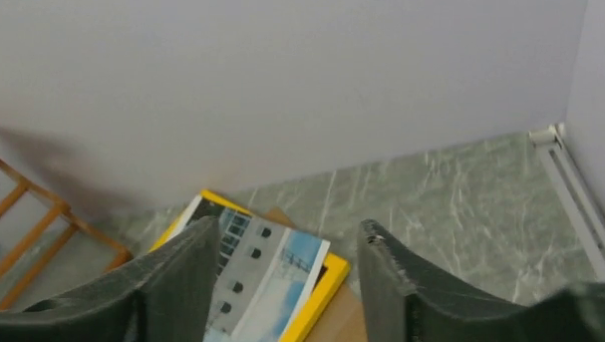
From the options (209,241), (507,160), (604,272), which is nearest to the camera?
(209,241)

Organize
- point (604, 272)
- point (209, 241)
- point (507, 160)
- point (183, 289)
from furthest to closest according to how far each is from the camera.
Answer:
point (507, 160)
point (604, 272)
point (209, 241)
point (183, 289)

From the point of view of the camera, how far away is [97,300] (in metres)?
0.08

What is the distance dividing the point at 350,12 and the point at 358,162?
286mm

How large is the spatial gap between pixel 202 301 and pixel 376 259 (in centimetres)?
5.4

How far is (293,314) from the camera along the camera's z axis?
2.057 feet

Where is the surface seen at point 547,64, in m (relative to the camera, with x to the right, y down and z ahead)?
(0.353, -0.153, 0.616)

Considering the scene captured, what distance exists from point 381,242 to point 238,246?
2.110ft

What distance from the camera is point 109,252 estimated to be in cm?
82.1

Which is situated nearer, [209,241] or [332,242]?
[209,241]

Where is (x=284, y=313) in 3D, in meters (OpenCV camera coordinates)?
(-0.026, 0.209, 0.633)

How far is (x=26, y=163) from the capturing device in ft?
2.52

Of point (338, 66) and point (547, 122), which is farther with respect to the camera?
point (547, 122)

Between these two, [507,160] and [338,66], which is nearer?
[338,66]

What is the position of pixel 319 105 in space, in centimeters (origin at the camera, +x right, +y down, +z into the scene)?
(2.6, -10.2, 67.3)

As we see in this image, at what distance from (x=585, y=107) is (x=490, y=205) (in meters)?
0.19

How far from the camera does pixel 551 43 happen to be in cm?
59.2

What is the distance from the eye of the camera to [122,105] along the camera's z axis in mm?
671

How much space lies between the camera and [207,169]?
781mm

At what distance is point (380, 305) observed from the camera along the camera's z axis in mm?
106

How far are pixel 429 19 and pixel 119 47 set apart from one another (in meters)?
0.42

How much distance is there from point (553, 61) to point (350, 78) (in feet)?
0.95

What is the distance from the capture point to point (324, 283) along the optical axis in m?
0.62
